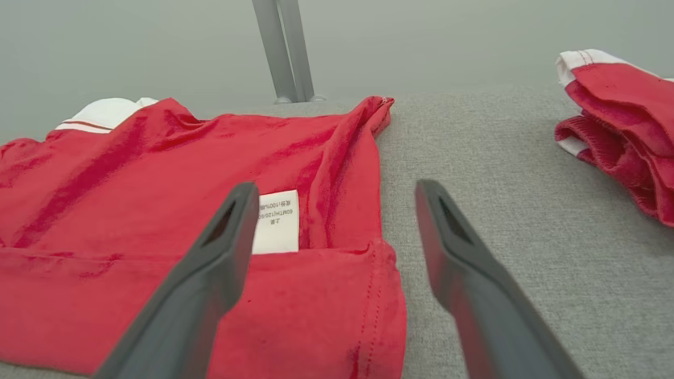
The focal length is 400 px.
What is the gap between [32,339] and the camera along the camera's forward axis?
8.04 inches

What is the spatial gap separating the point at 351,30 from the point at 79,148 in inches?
17.66

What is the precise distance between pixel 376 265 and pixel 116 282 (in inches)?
5.81

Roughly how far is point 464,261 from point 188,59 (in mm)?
752

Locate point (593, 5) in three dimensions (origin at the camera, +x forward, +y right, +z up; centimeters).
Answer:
(57.9, 38.6, 27.6)

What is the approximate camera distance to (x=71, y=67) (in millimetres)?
754

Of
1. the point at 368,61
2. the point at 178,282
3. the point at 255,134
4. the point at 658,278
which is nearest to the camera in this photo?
the point at 178,282

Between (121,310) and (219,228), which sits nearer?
(219,228)

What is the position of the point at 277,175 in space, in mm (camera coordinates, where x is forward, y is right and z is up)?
(291, -44, 11)

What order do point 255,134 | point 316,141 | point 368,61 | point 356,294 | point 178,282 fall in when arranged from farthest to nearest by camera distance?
point 368,61 > point 255,134 > point 316,141 > point 356,294 > point 178,282

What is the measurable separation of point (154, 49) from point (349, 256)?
69.6cm

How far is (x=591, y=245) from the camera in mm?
218

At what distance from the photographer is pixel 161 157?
13.64 inches

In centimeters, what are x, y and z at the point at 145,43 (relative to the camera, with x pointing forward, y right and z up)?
(70.7, -35.7, 27.3)

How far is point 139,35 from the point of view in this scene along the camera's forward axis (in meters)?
0.698

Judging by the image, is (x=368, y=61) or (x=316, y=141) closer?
(x=316, y=141)

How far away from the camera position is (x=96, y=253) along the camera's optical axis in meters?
0.247

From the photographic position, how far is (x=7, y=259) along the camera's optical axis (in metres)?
0.238

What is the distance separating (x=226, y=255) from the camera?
82mm

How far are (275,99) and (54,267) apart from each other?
0.570 m

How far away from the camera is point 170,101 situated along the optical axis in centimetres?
37.6

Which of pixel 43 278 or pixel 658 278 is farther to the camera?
pixel 43 278

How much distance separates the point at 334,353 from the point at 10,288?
20.1 centimetres
